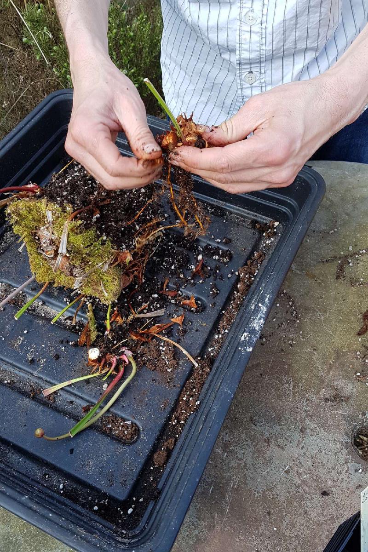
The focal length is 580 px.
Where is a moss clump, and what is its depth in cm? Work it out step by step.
Location: (77, 249)
Opposite edges: (10, 204), (118, 294)
Apparent size = √((118 - 10)² + (294 - 204)²) = 141 px
Real size ≈ 16.0 cm
Distance from the camera = focal length · real size / apparent size = 580 · 16.0 / 141 = 65.8 cm
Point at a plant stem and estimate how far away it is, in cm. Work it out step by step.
Location: (95, 408)
Opposite edges: (47, 439), (136, 365)
Apparent size = √((136 - 47)² + (439 - 365)²) = 116 px
Real size ≈ 13.0 cm
Distance from the camera = focal length · real size / apparent size = 580 · 13.0 / 116 = 65.0 cm
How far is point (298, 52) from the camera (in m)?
0.69
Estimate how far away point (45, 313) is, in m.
0.72
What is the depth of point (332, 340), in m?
0.77
